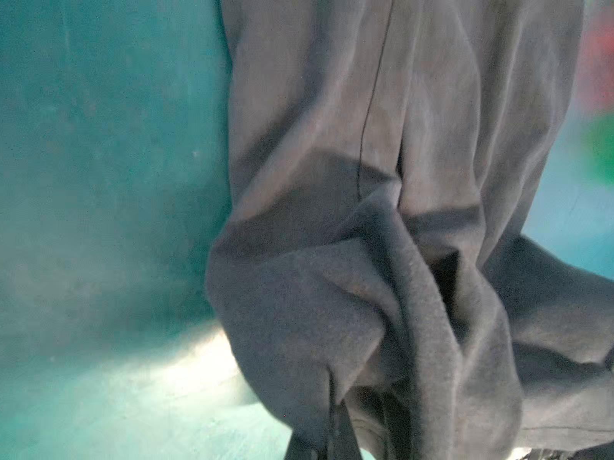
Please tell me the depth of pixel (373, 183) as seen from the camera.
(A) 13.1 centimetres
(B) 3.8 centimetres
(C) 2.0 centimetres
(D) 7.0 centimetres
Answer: A
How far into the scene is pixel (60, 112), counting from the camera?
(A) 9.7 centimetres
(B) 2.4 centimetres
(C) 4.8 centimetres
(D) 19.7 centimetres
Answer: A
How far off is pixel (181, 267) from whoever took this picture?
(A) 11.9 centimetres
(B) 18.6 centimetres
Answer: A
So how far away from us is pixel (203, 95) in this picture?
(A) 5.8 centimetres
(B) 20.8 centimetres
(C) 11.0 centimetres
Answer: C
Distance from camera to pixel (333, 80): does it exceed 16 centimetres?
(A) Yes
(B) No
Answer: B
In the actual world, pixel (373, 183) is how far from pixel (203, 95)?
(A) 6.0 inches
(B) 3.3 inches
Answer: B
